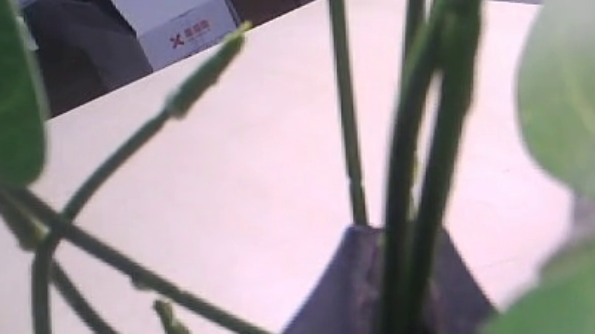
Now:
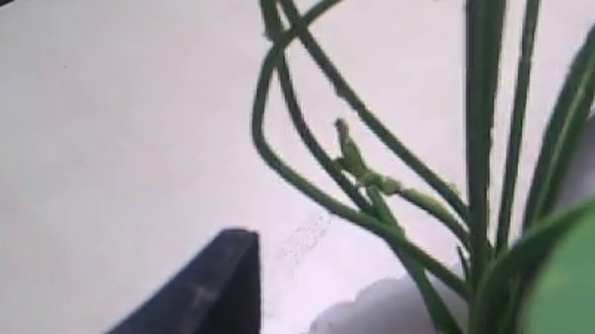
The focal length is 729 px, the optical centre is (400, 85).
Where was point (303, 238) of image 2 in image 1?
out of view
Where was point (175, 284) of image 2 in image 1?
on the gripper
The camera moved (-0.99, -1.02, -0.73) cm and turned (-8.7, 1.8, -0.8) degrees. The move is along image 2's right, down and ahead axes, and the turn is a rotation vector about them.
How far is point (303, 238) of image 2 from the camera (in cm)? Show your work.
Match in image 1: out of view, so can't triangulate
Depth by eye ≈ 34.1 cm
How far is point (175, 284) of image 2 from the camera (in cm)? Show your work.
Match in image 1: it moves with the camera, so can't triangulate
Depth by eye ≈ 9.5 cm
